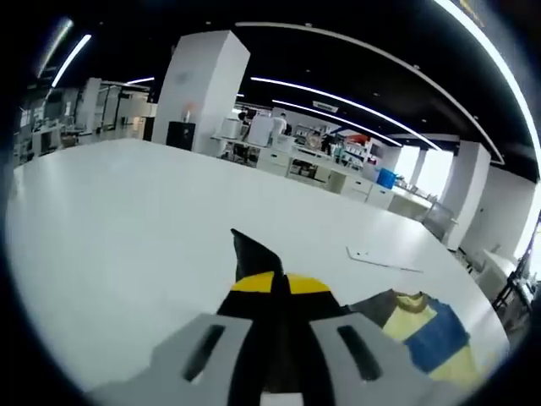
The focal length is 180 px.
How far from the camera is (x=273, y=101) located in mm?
5941

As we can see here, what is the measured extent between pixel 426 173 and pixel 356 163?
8.710ft

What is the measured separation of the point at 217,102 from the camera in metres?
2.404

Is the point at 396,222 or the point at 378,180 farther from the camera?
the point at 378,180

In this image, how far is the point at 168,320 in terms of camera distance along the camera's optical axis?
15.8 centimetres

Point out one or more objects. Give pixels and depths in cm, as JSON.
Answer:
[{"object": "white square pillar", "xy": [199, 89], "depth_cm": 202.6}, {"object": "thin pale strip", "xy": [379, 259], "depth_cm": 43.5}]

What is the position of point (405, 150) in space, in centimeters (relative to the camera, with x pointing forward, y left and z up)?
(566.8, -510.0, 191.9)

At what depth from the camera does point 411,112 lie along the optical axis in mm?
3267

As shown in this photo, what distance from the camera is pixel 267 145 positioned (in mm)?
2373

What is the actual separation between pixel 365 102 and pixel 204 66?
4.309 metres

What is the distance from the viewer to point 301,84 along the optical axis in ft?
13.693

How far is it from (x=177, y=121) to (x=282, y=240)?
2.641 m

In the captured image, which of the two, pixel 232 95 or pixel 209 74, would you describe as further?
pixel 232 95

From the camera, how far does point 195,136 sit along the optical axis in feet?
7.357

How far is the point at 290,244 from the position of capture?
16.40 inches

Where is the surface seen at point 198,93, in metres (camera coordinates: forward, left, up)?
(2.045, 1.151, 1.507)

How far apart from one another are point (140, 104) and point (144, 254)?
5730 mm

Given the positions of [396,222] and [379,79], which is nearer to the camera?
[396,222]
